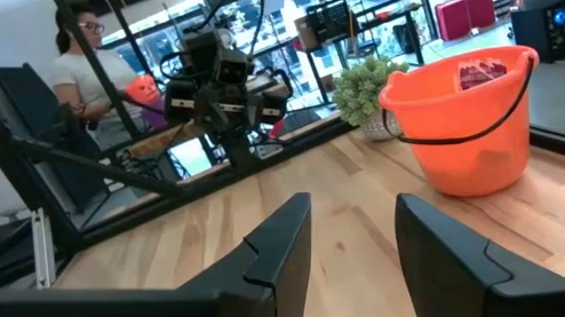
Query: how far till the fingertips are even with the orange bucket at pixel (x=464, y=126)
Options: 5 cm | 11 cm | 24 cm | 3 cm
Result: 24 cm
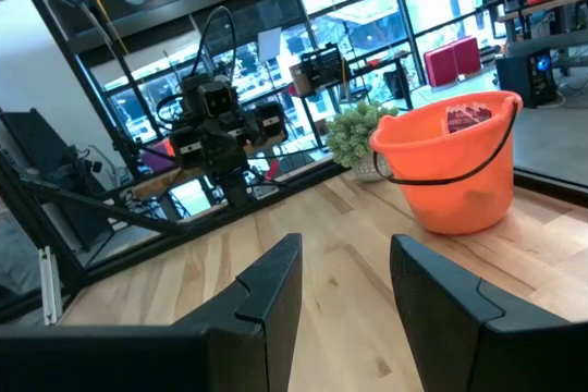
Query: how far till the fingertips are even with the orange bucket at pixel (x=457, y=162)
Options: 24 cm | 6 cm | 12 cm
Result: 24 cm
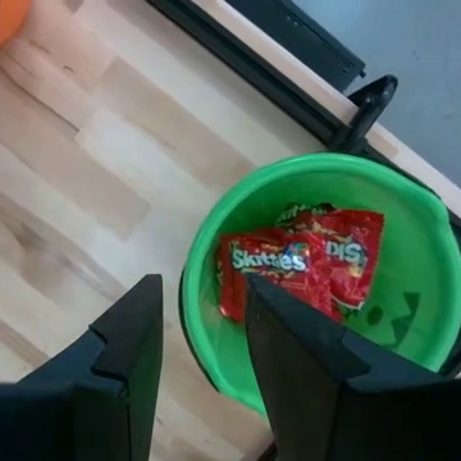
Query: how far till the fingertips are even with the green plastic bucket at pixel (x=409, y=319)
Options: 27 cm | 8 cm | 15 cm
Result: 15 cm
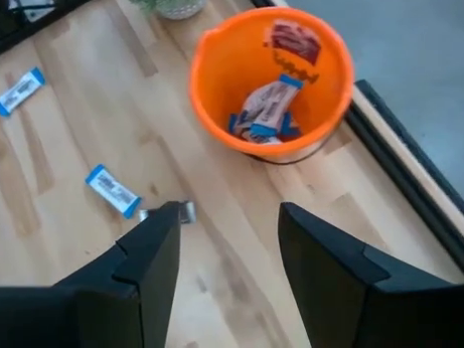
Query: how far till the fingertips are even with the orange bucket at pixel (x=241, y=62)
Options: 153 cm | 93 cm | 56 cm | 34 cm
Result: 34 cm
